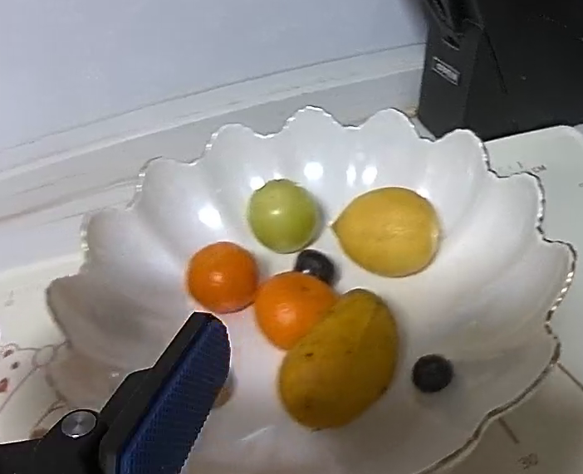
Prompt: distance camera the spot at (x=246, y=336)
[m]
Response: Approximately 0.31 m.

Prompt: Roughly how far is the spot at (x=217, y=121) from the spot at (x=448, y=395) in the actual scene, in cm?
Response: Straight line: 32 cm.

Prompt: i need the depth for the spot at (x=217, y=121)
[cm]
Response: 47 cm, roughly.

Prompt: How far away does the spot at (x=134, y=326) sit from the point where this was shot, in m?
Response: About 0.31 m.

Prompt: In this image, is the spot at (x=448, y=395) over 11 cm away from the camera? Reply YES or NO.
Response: YES.

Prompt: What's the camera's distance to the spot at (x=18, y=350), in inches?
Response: Roughly 13 in from the viewpoint.

